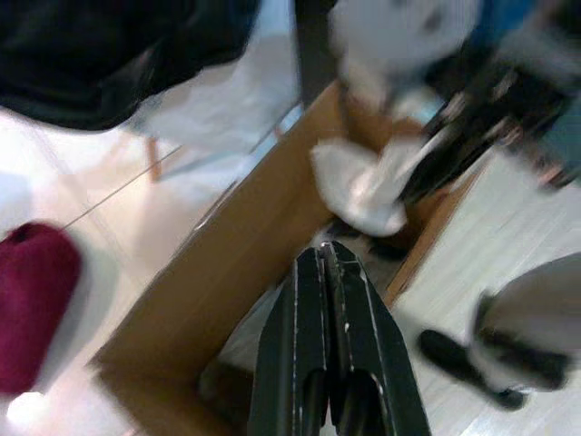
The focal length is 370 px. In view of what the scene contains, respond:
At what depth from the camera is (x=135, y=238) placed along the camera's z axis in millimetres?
931

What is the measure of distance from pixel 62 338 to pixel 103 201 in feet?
1.18

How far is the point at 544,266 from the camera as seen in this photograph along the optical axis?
11.99 inches

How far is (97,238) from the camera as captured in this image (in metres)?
0.94

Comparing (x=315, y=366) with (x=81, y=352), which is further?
(x=81, y=352)

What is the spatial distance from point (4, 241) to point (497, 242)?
1.10 metres

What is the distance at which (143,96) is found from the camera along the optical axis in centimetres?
52.0

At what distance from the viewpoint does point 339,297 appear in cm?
7.5

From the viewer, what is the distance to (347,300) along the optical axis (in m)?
0.07

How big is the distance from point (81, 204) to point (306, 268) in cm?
108.1

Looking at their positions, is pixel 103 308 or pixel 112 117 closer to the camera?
pixel 112 117

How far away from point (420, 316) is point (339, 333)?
71.7cm

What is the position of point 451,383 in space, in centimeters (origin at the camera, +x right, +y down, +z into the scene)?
(30.5, 32.1, 70.9)

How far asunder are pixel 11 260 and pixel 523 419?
42.40 inches

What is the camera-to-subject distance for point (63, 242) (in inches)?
35.37

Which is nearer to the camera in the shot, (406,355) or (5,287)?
(406,355)

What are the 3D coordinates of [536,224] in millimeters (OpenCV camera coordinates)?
(531, 17, 804)

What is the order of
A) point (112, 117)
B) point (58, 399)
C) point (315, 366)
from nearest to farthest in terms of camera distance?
1. point (315, 366)
2. point (112, 117)
3. point (58, 399)

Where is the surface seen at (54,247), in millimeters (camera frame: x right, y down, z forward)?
(-565, 71, 867)

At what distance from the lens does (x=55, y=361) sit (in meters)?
0.82

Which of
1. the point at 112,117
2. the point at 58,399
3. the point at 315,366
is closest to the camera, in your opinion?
the point at 315,366

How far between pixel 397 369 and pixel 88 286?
98.0 cm

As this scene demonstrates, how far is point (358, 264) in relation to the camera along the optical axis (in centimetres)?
8.6
